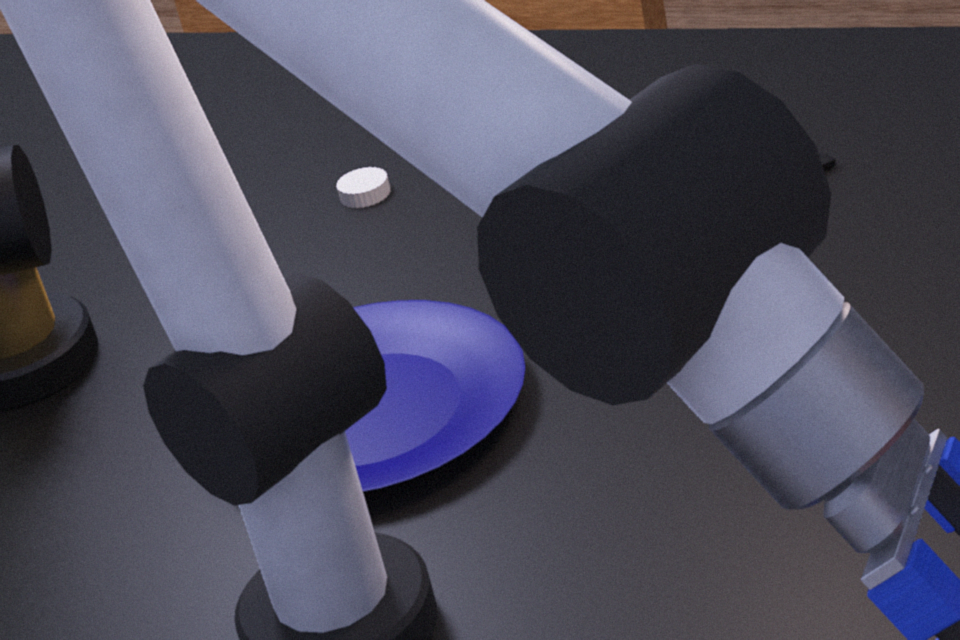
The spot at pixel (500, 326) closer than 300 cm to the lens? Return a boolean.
true

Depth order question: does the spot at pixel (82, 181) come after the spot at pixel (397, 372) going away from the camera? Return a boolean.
true

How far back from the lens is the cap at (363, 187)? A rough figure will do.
About 165 cm from the camera.

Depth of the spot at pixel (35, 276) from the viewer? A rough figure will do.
Looks like 148 cm.

